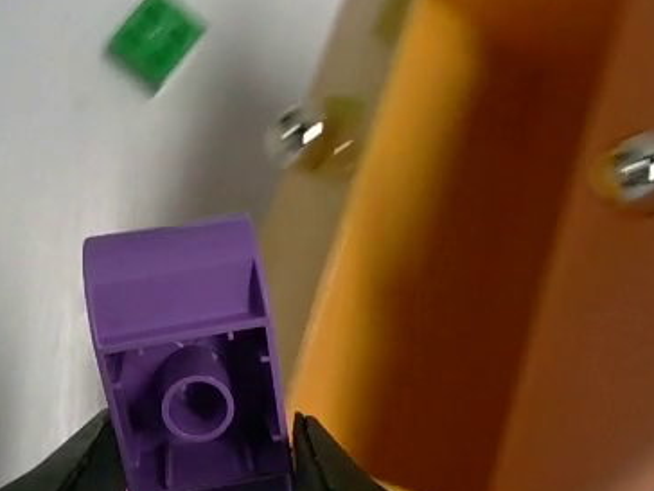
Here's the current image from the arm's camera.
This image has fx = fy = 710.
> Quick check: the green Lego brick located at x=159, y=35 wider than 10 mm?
Yes
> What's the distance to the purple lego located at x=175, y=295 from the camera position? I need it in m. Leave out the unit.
0.125
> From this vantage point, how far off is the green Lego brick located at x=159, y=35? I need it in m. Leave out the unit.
0.349
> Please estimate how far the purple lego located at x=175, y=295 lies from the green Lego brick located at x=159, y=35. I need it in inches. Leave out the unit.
10.6
